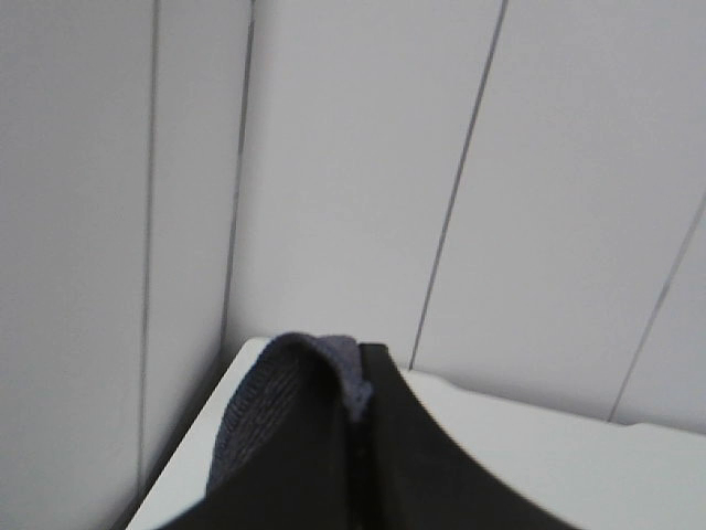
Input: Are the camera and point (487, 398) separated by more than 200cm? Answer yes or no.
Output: No.
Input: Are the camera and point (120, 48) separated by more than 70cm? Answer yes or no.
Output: No.
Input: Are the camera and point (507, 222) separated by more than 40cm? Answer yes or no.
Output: Yes.
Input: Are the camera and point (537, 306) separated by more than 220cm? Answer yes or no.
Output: No.
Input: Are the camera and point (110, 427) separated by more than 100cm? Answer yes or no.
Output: No.
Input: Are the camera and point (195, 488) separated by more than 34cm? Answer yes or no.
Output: Yes.
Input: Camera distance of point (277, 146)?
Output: 96.9cm.
